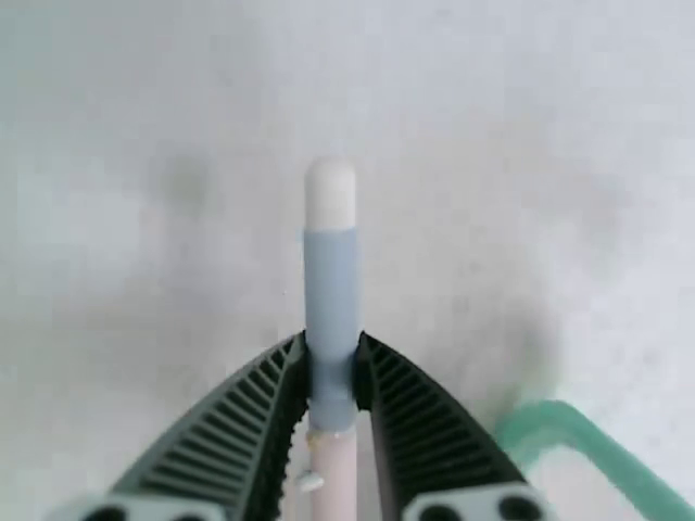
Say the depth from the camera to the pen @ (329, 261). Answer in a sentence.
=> From the viewpoint of this photo, the pen @ (329, 261) is 12.6 centimetres away.
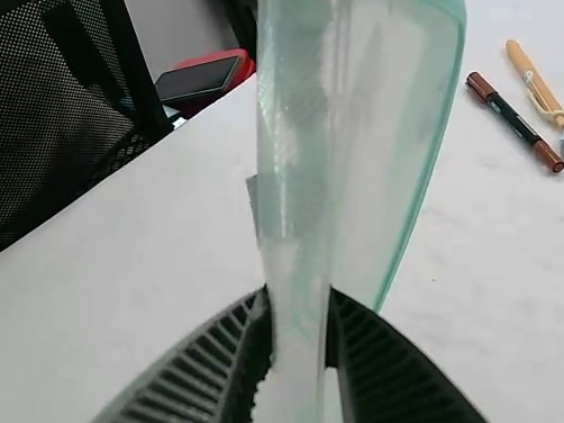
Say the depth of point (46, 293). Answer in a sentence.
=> From the viewpoint of this photo, point (46, 293) is 35.9 centimetres away.
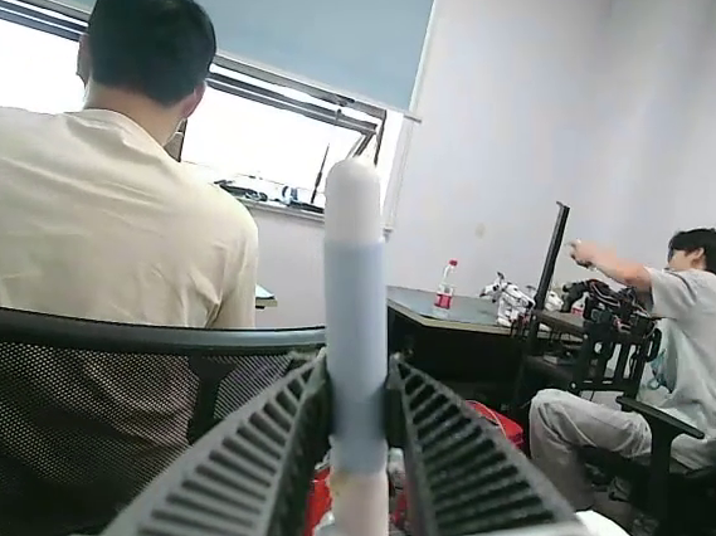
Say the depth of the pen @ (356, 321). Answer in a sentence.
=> From the viewpoint of this photo, the pen @ (356, 321) is 12.1 centimetres away.
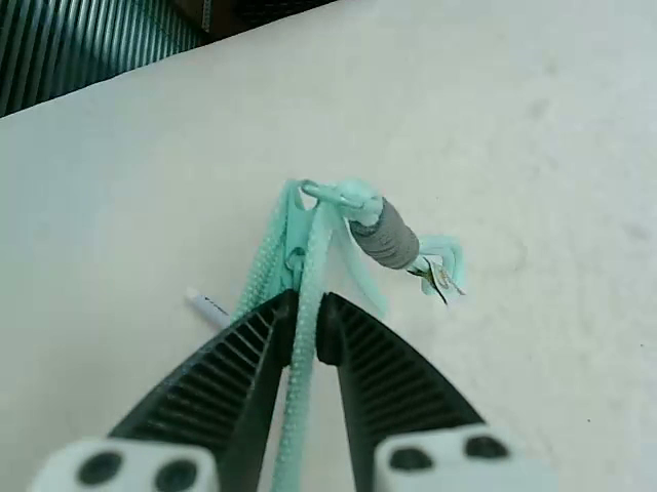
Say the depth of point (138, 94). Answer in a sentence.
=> From the viewpoint of this photo, point (138, 94) is 43.9 centimetres away.
